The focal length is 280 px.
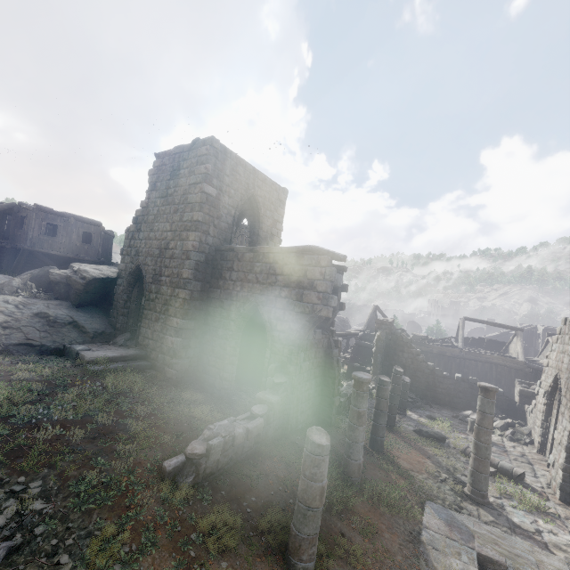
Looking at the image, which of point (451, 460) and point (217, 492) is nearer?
point (217, 492)

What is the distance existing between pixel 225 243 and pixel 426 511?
12.2m

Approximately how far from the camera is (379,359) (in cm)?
2264

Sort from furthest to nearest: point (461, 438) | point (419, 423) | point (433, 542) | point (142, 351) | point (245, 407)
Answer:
point (419, 423) → point (461, 438) → point (142, 351) → point (245, 407) → point (433, 542)

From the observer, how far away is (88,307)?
15.2 meters

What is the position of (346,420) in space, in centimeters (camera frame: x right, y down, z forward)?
(304, 676, 1419)

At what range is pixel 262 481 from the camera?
7484 mm

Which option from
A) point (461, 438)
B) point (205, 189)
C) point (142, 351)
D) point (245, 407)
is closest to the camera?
point (245, 407)

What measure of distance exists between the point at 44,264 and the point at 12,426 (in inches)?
755

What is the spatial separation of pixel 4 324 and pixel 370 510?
1495 centimetres

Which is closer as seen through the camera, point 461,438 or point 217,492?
point 217,492

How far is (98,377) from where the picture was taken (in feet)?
34.2

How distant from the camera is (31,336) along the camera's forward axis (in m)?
11.9

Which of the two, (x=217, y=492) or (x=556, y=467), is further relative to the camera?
(x=556, y=467)

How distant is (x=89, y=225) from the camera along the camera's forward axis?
896 inches

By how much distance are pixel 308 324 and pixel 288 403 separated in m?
2.89

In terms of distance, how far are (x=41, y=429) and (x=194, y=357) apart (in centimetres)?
614

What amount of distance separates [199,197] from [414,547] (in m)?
13.4

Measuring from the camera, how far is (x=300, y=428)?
1105 cm

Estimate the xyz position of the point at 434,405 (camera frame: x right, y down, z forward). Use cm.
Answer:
(1079, 873, 2061)

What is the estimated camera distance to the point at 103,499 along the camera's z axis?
5.48 metres

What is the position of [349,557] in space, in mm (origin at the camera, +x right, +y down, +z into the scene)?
(1412, 5971, 6234)

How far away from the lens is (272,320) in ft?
35.1
